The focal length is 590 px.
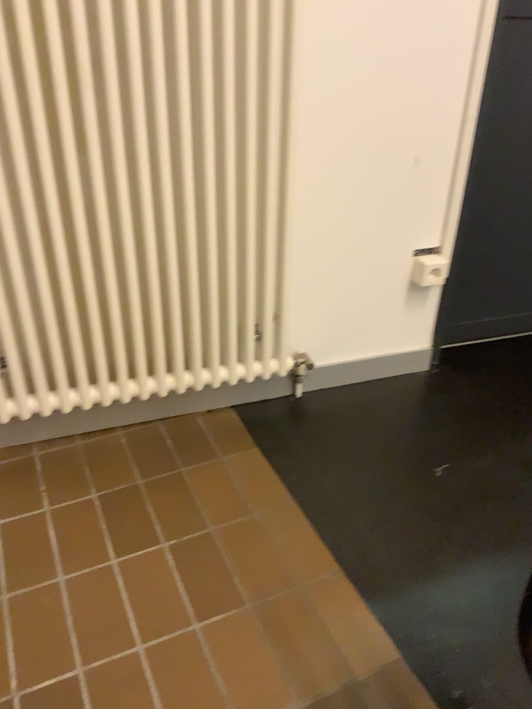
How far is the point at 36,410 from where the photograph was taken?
55.7 inches

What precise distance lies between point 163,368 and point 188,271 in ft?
0.85

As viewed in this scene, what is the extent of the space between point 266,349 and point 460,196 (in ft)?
2.18

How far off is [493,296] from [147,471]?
1.26 m

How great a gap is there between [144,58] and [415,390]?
3.79 feet

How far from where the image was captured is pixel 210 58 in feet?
3.83

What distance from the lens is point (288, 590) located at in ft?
3.77

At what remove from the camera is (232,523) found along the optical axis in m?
1.30

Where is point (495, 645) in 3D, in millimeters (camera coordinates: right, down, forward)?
(407, 521, 1053)

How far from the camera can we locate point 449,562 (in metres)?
1.21

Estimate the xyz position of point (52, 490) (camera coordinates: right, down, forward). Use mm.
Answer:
(-497, 320, 1373)

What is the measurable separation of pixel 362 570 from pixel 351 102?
3.41 feet

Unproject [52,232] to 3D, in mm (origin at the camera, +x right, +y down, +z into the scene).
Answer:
(-459, -256, 1266)

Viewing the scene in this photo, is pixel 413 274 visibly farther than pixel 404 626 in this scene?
Yes

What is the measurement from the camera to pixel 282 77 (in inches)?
48.1

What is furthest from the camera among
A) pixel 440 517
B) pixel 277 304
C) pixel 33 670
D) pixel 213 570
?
pixel 277 304

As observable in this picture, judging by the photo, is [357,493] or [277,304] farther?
[277,304]

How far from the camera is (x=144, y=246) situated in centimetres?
132

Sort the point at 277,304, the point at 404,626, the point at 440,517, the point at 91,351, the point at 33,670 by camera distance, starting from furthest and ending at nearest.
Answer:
the point at 277,304 → the point at 91,351 → the point at 440,517 → the point at 404,626 → the point at 33,670

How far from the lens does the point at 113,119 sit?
1.16m

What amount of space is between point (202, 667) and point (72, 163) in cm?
97

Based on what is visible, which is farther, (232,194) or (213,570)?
(232,194)

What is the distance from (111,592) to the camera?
113 centimetres
